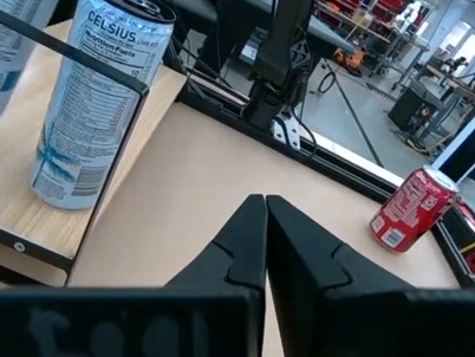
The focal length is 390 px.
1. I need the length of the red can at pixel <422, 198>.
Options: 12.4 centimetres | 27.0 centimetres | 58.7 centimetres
12.4 centimetres
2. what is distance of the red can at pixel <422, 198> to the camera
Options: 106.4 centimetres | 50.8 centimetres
50.8 centimetres
